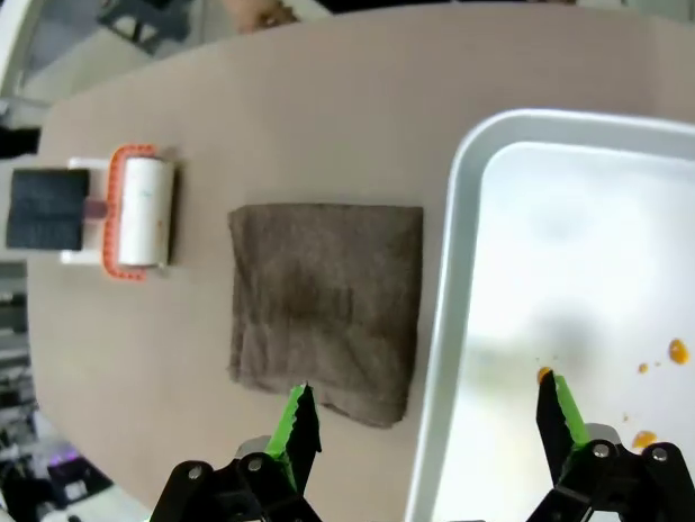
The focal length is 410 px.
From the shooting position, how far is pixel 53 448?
167.2 cm

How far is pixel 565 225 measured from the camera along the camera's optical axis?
0.238m

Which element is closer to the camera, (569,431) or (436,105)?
(569,431)

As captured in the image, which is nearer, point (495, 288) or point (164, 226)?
point (495, 288)

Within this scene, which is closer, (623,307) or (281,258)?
(623,307)

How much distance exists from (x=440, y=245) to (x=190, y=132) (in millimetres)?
282

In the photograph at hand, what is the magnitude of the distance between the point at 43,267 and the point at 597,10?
81.1cm

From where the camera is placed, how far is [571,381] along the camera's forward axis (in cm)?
23.3

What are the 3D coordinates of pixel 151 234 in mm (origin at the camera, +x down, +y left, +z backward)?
(-26, 188, -363)

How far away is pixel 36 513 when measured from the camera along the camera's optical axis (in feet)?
4.920

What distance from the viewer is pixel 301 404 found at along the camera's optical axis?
0.122 m

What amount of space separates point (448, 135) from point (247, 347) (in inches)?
9.08

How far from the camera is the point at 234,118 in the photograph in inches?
14.31

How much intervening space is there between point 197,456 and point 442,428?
0.905 ft

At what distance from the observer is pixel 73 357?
51.6 centimetres

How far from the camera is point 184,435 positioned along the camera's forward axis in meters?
0.394

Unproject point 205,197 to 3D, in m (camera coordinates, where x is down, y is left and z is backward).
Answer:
(-0.062, 0.137, -0.378)

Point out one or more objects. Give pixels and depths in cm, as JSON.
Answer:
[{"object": "cloth", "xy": [326, 306], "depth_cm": 30.2}]
